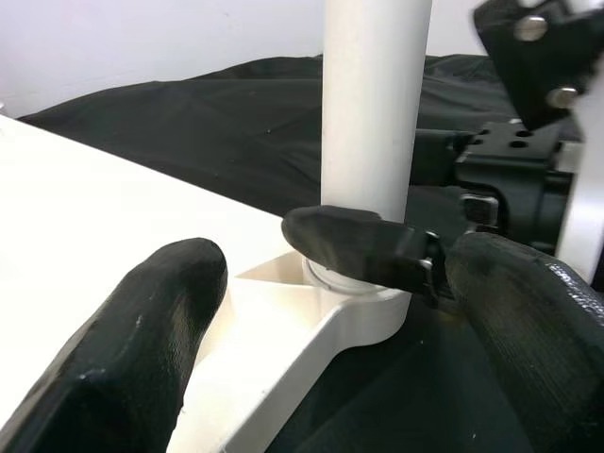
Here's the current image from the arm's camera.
What distance is the spot at (x=399, y=78) from the camera at?
Answer: Roughly 12.8 cm
What's the length of the vector from the spot at (x=399, y=78) to the spot at (x=496, y=70)?
Answer: Roughly 3.2 cm
Which lies at a shorter distance from the camera: the spot at (x=399, y=410) or the spot at (x=158, y=333)?
Answer: The spot at (x=158, y=333)
The spot at (x=293, y=164) is how far from the camera?
Answer: Roughly 31.7 cm
How far off is the spot at (x=161, y=71) from whoever took this picture?
Answer: Roughly 53.6 cm
How far does the spot at (x=496, y=70) lie from the point of view of this shot?
Answer: Roughly 10.4 cm
